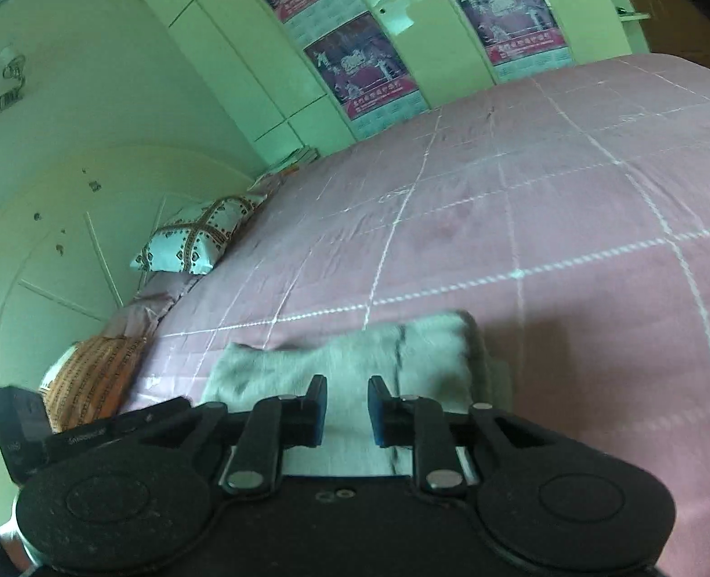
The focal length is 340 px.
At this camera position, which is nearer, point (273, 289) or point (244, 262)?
point (273, 289)

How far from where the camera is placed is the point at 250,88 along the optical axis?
5.035 ft

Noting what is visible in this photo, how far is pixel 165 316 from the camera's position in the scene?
77.8cm

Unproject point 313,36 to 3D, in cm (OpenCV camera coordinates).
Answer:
(-19.0, -121.1, 127.6)

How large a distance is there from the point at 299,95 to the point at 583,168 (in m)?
1.563

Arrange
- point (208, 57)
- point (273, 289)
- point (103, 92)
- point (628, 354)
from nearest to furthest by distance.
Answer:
point (628, 354) < point (273, 289) < point (103, 92) < point (208, 57)

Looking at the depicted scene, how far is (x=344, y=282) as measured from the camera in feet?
1.388

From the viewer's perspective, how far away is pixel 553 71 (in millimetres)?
706

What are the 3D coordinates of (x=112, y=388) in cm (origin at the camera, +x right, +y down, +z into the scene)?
(-51.7, 20.6, 56.2)

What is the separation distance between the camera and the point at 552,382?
0.191 m

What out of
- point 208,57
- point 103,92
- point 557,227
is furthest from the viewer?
point 208,57

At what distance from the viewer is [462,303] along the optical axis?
0.949 feet

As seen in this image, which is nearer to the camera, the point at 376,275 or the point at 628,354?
the point at 628,354

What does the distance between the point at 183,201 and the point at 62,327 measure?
75.0 centimetres

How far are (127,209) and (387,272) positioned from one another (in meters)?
1.201

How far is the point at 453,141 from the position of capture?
61.0 cm

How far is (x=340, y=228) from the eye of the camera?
562 mm

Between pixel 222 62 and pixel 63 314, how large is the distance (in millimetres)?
1480

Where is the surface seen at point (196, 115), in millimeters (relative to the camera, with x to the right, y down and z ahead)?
(-821, -917, 1466)

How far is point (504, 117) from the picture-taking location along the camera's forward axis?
1.893ft

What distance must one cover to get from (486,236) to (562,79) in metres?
0.676

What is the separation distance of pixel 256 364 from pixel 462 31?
154.1 centimetres

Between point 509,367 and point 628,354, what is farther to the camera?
point 509,367
